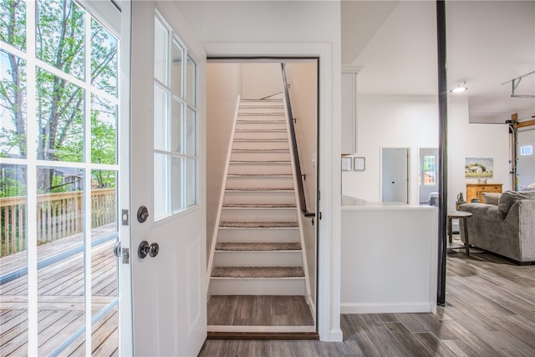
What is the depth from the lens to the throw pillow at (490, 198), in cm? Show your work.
Edge pixels: (481, 194), (501, 195)
Real span parallel to the image plane ≈ 34.1 cm
Span in the image = √((501 − 481)² + (195 − 194)²) = 20 px
Focal length ≈ 260 px
Distance = focal length × real span / span in the image = 260 × 34.1 / 20 = 443.3 cm
